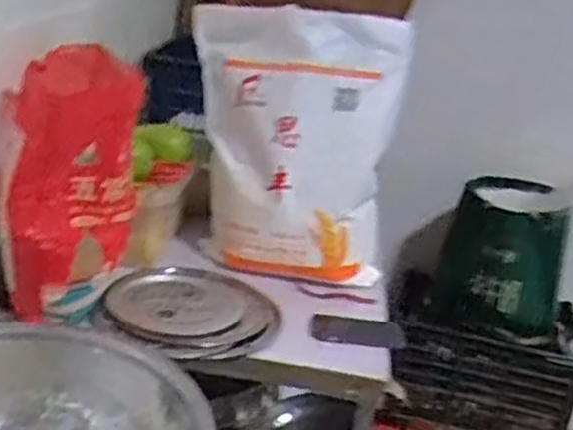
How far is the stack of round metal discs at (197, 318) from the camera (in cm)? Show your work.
Edges: (106, 288), (271, 339)
Actual size: about 27.7 cm
Size in the image = sqrt((271 - 106)^2 + (339 - 288)^2) = 173 px
Focal length: about 780 px
Distance from the camera = focal length * actual size / size in the image = 780 * 27.7 / 173 = 124.9 cm
